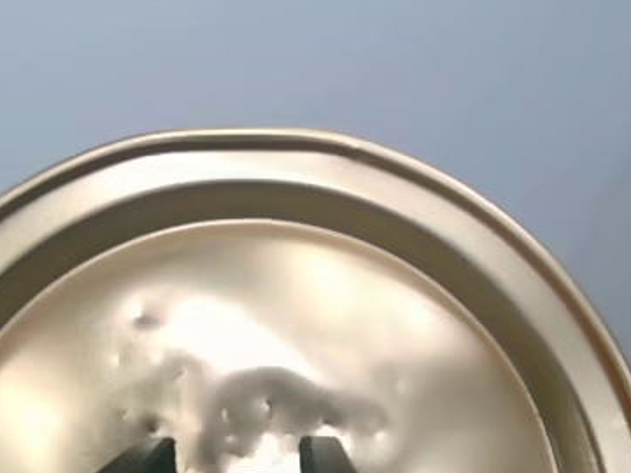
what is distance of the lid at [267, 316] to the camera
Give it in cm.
Somewhere near 15.2 centimetres.
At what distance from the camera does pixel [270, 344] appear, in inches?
I'd estimate 5.9 inches.
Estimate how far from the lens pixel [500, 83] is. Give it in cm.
Roughly 41.1 centimetres.
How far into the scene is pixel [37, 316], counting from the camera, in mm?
That's 152 millimetres.
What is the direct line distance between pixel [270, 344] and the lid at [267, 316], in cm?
It comes to 0.6 centimetres.
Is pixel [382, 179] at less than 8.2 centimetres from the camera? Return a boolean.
false
